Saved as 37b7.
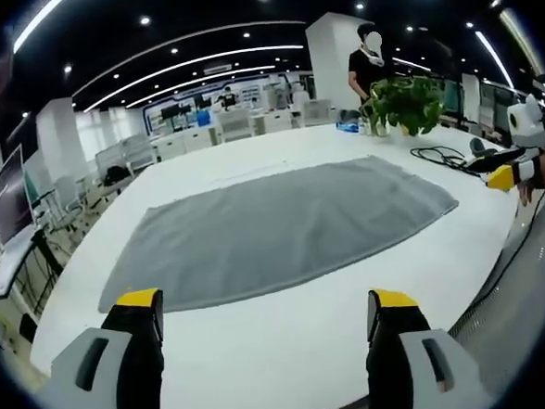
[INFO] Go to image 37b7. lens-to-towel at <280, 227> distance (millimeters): 332
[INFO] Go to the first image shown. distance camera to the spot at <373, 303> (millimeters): 86
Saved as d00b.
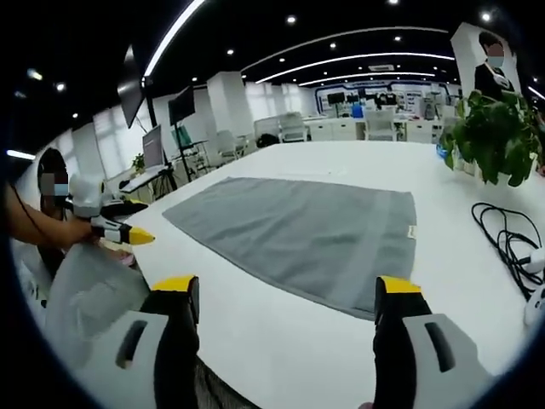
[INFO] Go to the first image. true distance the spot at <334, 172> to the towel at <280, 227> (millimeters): 259
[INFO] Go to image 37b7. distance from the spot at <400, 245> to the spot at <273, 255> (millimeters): 191
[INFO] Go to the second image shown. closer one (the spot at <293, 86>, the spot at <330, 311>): spot at <330, 311>
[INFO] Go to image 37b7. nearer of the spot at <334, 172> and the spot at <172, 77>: spot at <334, 172>
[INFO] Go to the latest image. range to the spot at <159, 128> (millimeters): 744
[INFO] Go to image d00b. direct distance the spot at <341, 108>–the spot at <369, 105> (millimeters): 2787
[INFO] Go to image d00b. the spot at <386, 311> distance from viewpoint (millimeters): 65
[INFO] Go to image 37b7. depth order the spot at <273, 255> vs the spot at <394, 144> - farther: spot at <394, 144>
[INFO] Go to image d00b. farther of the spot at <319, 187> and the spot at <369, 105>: spot at <369, 105>
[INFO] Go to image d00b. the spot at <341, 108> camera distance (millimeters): 5160
